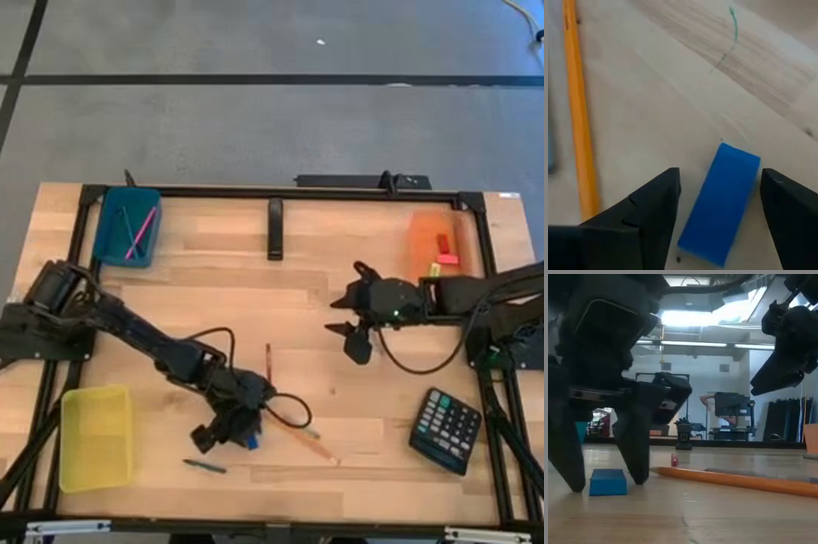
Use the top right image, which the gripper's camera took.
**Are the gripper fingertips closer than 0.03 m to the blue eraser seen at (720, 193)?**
Yes

